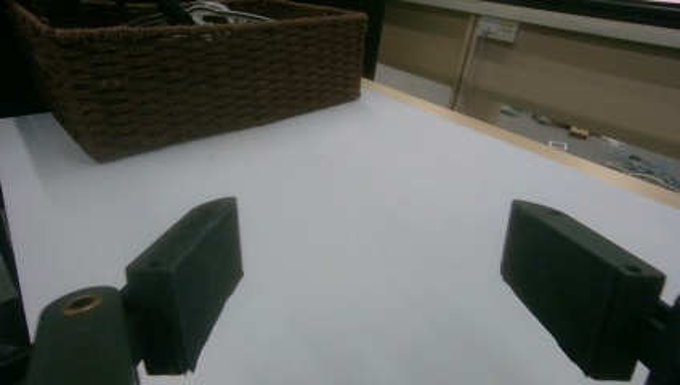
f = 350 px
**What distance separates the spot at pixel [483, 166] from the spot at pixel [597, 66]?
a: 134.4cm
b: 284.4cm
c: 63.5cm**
a

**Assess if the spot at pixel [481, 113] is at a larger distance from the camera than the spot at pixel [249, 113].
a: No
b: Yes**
b

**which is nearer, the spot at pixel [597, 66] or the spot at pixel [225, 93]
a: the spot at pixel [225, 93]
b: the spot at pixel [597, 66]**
a

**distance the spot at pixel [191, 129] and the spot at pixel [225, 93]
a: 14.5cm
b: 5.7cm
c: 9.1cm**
b

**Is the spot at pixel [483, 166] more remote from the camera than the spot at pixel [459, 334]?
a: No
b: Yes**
b

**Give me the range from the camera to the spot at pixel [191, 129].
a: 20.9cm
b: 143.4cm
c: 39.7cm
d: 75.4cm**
c

